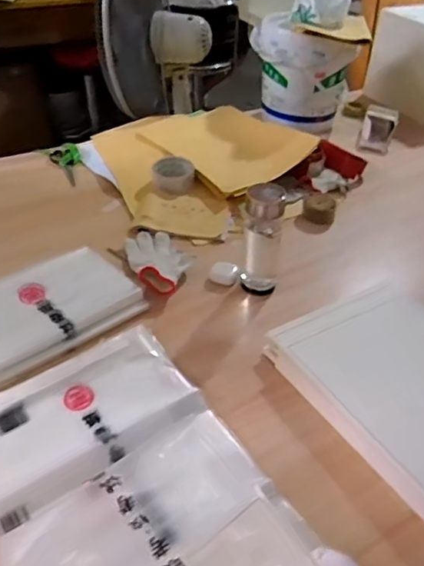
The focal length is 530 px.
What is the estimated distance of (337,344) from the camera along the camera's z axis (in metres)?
0.77

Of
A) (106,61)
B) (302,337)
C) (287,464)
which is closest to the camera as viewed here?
(287,464)

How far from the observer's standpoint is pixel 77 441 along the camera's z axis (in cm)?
70.6

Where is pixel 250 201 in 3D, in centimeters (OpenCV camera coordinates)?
(6.2, -12.6, 84.1)

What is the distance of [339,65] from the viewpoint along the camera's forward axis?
4.425ft

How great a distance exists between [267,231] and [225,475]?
447mm

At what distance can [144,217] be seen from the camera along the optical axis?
1116mm

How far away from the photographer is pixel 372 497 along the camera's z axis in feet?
2.12

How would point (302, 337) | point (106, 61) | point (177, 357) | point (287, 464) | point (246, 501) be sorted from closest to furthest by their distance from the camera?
point (246, 501)
point (287, 464)
point (302, 337)
point (177, 357)
point (106, 61)

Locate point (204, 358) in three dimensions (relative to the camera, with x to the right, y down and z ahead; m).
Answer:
(-0.010, 0.124, 0.862)

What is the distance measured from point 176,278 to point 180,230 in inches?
6.96

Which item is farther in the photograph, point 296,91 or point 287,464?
point 296,91

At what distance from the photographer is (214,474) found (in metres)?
0.60

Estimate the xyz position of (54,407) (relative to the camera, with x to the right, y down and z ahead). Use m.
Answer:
(-0.214, 0.172, 0.747)

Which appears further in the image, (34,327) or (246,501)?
(34,327)

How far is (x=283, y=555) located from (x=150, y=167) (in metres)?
0.88

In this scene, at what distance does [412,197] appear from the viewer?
3.606 ft

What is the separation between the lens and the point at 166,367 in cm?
79.8

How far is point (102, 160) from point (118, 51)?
413 millimetres

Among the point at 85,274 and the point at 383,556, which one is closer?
the point at 383,556

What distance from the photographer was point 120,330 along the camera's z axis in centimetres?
86.4

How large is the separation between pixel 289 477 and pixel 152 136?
0.94 m

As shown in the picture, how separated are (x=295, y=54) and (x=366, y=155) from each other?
312mm
